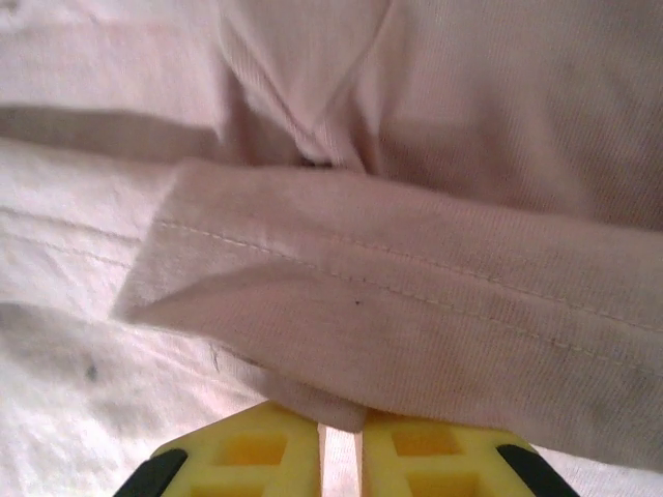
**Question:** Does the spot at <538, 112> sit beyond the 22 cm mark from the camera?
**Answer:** no

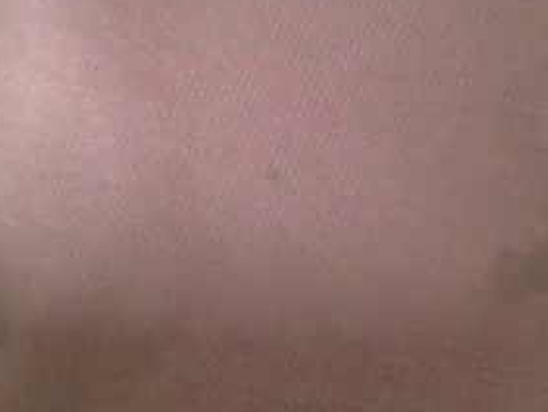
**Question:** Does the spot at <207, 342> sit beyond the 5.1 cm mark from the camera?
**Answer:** yes

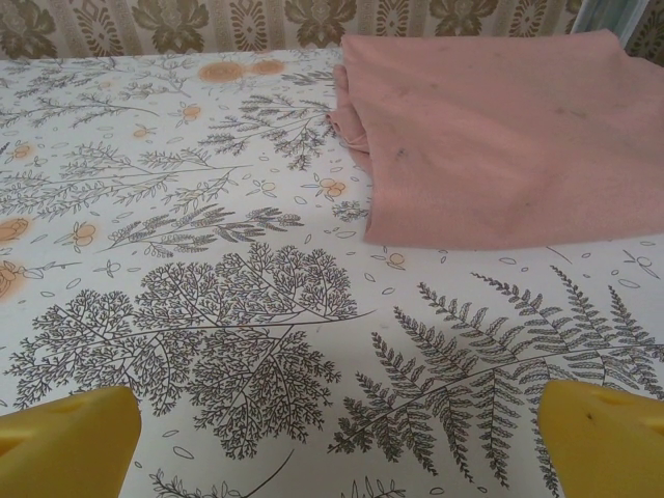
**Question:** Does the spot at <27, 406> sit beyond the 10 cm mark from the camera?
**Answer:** yes

